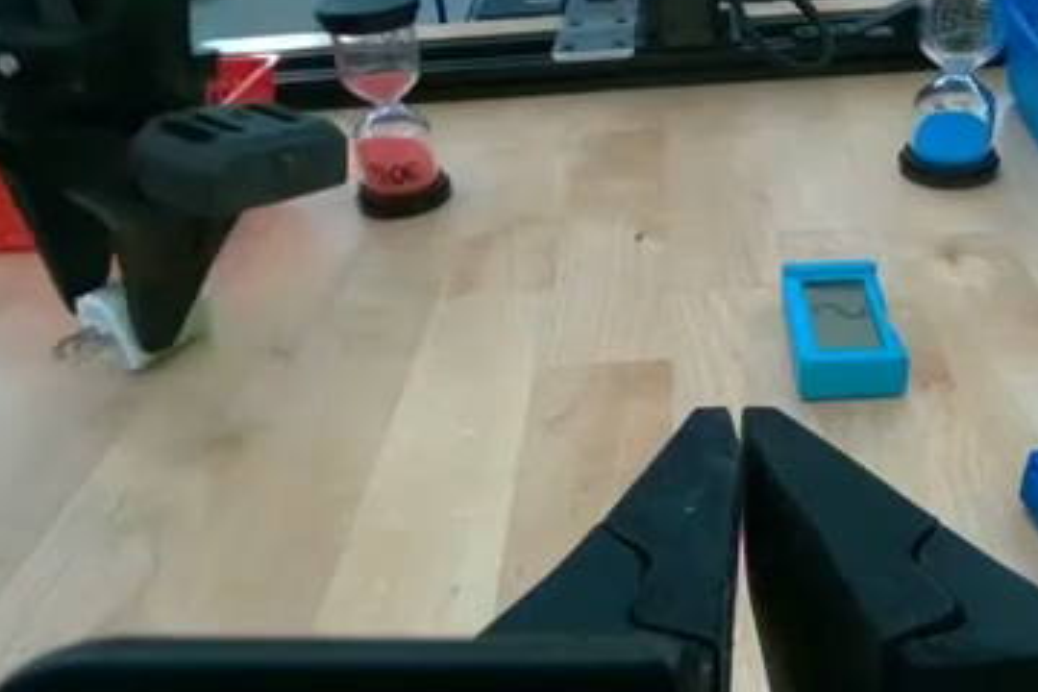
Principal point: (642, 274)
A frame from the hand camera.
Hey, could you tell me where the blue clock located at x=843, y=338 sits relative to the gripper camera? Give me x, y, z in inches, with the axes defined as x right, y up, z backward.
(2.7, -0.8, -12.4)
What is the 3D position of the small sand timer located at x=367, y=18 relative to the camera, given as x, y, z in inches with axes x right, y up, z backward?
(-4.7, 4.4, -16.0)
